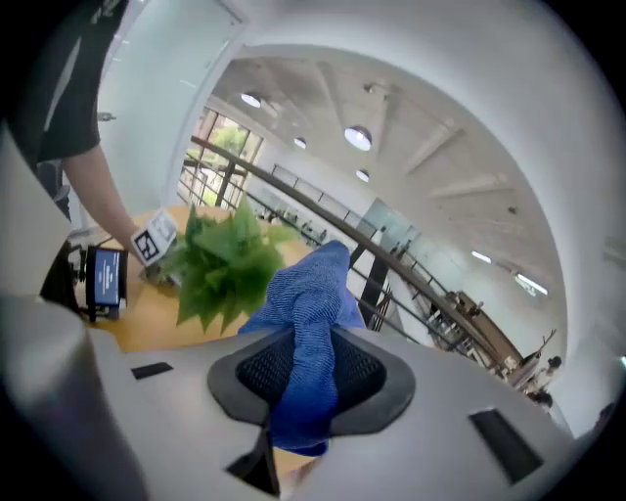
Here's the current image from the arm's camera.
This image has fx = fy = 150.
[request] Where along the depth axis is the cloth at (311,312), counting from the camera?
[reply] 9.6 cm from the camera.
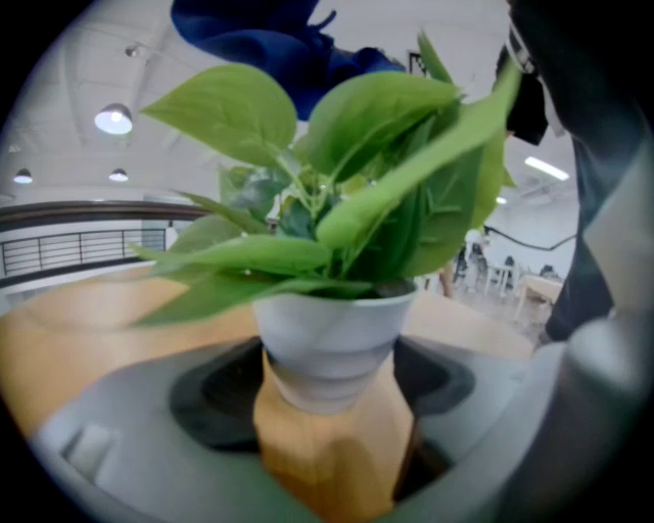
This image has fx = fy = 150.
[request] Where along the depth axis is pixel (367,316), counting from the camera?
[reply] 6.4 cm from the camera.
